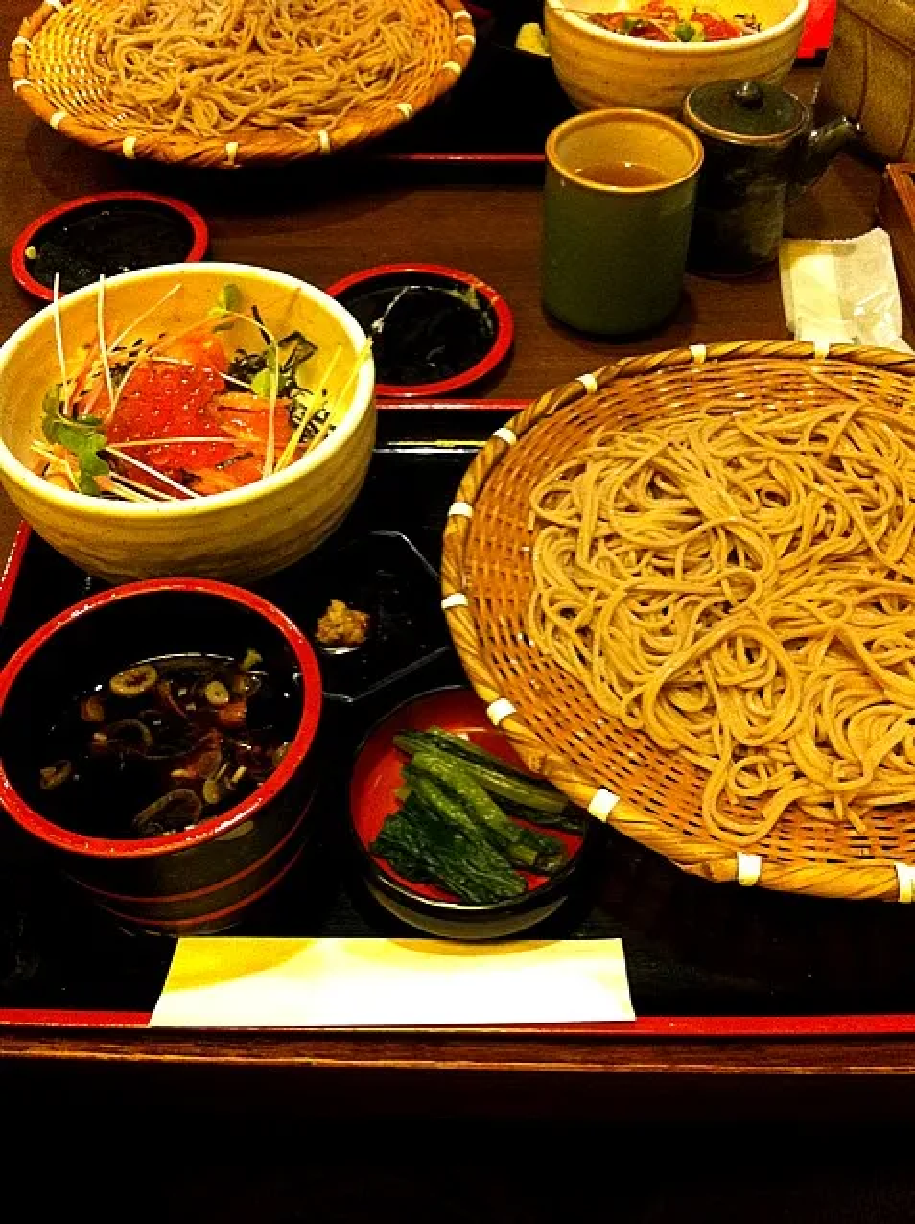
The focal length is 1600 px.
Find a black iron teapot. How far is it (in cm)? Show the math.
Location: (752, 169)
Endpoints: (720, 273), (777, 87)
Size in the image = √((777 − 720)² + (273 − 87)²) = 195 px
Real size ≈ 8.8 cm
Depth = focal length × real size ÷ size in the image = 1600 × 8.8 ÷ 195 = 72.2 cm
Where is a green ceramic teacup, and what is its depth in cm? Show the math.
Location: (618, 219)
Endpoints: (603, 334), (632, 110)
Size in the image = √((632 − 603)² + (334 − 110)²) = 226 px
Real size ≈ 10.0 cm
Depth = focal length × real size ÷ size in the image = 1600 × 10.0 ÷ 226 = 70.8 cm
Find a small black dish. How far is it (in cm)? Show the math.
Location: (384, 804)
Endpoints: (378, 722), (515, 935)
Size in the image = √((515 − 378)² + (935 − 722)²) = 253 px
Real size ≈ 8.7 cm
Depth = focal length × real size ÷ size in the image = 1600 × 8.7 ÷ 253 = 55.0 cm
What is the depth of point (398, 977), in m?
0.527
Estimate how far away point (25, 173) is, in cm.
82.8
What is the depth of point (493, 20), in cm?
95.9
